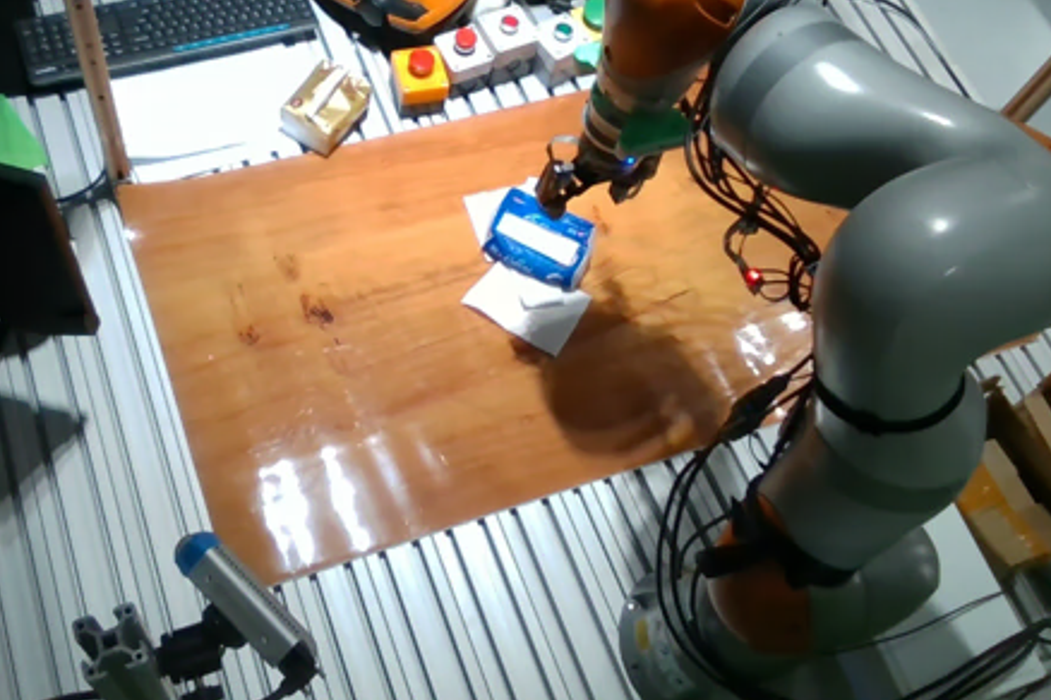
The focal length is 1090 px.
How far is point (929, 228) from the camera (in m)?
0.700
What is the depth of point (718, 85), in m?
0.890
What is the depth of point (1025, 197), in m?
0.709
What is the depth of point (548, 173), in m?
1.248
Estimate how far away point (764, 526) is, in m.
0.936
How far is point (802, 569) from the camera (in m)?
0.911
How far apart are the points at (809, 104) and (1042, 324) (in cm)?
22.8
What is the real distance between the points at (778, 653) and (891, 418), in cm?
28.7
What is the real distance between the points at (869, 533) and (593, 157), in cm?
51.6
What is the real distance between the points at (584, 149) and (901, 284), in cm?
56.0
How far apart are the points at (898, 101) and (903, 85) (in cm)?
1.7
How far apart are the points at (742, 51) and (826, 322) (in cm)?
24.8
